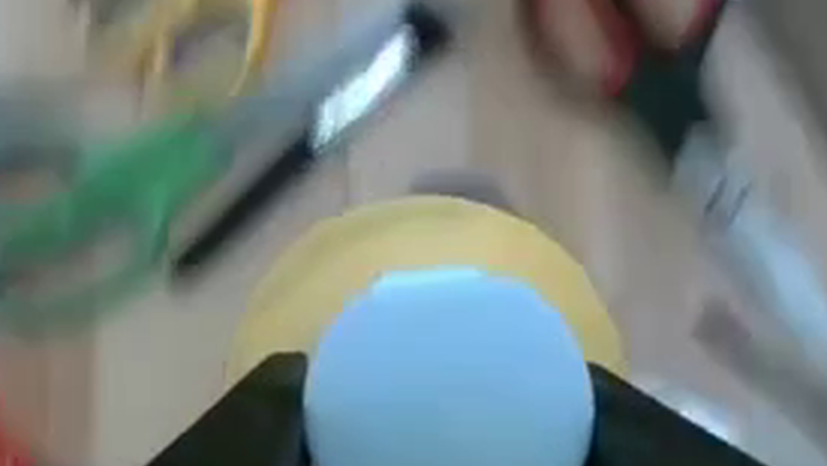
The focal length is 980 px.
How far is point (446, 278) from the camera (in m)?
0.093
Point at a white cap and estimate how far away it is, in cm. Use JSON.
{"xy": [446, 392], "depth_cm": 9.0}
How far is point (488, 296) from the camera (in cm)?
9.2
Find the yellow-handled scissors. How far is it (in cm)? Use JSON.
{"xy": [212, 1], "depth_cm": 38.1}
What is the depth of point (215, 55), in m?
0.374
